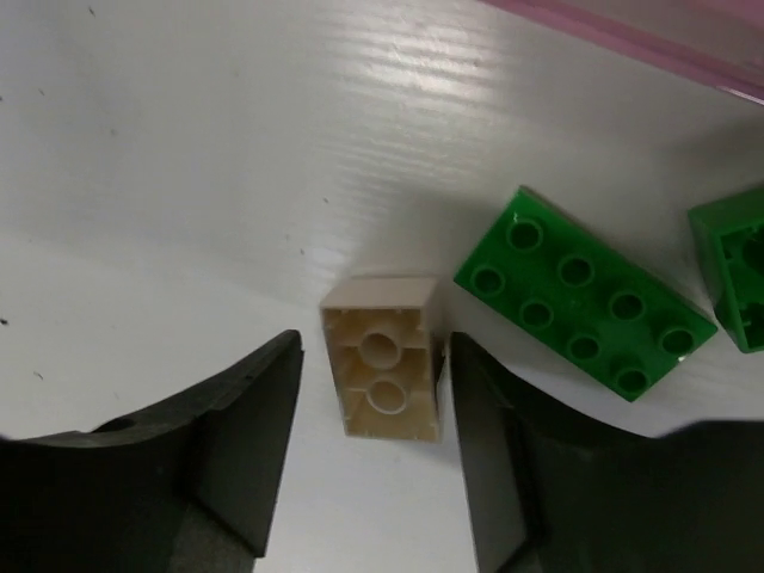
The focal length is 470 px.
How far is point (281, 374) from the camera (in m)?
0.119
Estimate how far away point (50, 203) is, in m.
0.177
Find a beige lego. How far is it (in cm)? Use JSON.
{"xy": [382, 373], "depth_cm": 13.4}
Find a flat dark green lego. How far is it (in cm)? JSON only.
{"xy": [583, 308], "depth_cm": 12.5}
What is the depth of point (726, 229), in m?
0.098
